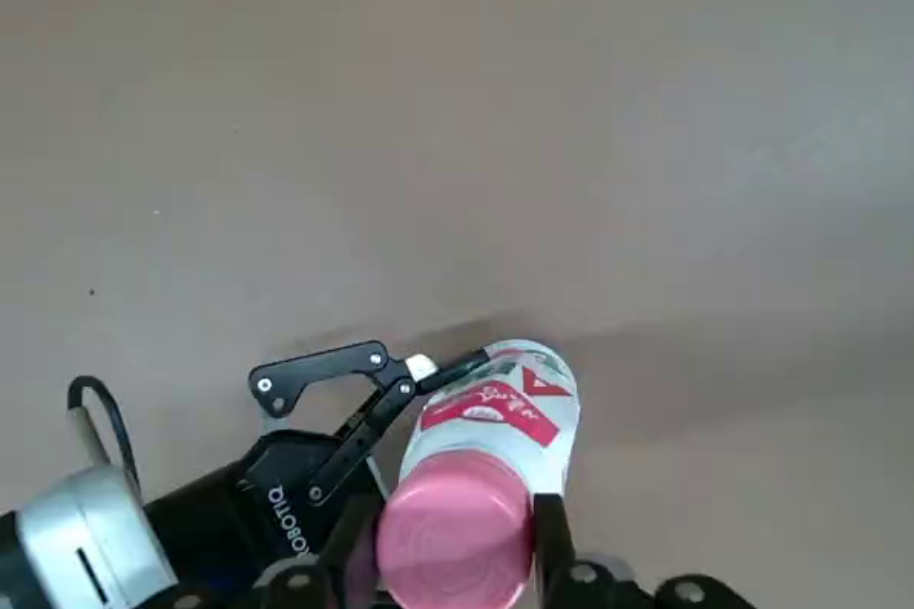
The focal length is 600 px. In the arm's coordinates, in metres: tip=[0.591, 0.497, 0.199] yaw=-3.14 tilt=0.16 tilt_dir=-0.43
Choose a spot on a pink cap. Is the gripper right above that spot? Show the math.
Pink cap: pixel (454, 537)
Spot straight below the gripper: (460, 517)
Offset right in the picture ≈ 0.002 m
Offset up in the picture ≈ 0.002 m
Picture right, in the arm's axes = (cos(yaw), sin(yaw)) = (cos(-3.14), sin(-3.14)) = (-1.000, -0.002)
Picture up, in the arm's axes = (-sin(yaw), cos(yaw)) = (0.002, -1.000)
Move = offset right × picture right + offset up × picture up = 0.002 × (-1.000, -0.002) + 0.002 × (0.002, -1.000) = (-0.002, -0.002) m
Target = tip + move = (0.591, 0.497) + (-0.002, -0.002) = (0.589, 0.495) m
Length of the move = √((-0.002)² + (-0.002)²) = 0.003 m
Lined up (within 0.02 m)? 0.003 < 0.02, so yes
